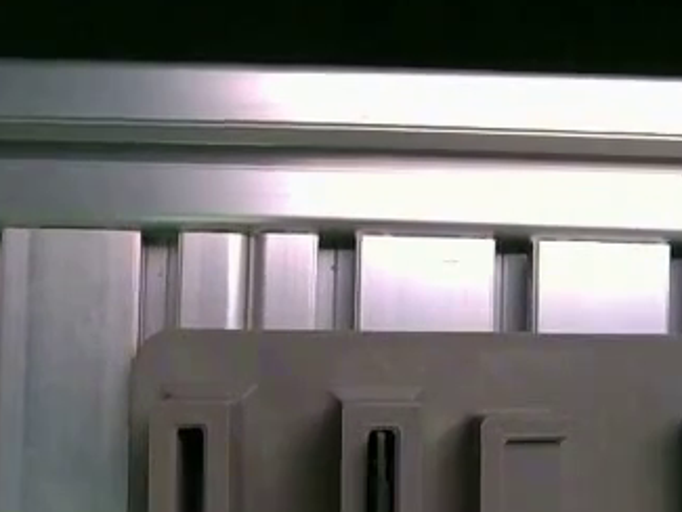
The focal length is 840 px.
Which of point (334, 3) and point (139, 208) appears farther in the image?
point (334, 3)

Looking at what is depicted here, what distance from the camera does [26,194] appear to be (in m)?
0.18

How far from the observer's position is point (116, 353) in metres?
0.18

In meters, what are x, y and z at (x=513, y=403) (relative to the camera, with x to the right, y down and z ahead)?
(0.037, 0.032, 0.177)

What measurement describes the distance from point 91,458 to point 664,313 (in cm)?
13.1

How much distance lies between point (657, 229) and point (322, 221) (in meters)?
0.07

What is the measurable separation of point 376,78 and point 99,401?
0.306ft

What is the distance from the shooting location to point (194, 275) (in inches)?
7.18

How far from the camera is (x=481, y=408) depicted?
0.578ft

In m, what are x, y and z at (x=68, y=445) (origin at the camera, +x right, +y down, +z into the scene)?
(-0.059, 0.041, 0.176)

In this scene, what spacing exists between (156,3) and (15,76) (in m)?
0.66

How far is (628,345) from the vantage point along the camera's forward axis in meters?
0.18

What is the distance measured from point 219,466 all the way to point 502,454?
5.7 centimetres

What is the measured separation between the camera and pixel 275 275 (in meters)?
0.18

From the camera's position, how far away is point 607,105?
19.0 centimetres

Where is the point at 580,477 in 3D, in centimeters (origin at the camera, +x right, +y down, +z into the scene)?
(5.1, 4.8, 17.5)

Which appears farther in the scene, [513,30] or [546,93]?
[513,30]

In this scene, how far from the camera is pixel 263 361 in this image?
17.6cm

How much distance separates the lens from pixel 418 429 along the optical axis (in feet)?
0.51

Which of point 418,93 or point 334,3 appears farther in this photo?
point 334,3

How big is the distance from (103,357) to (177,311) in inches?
0.74
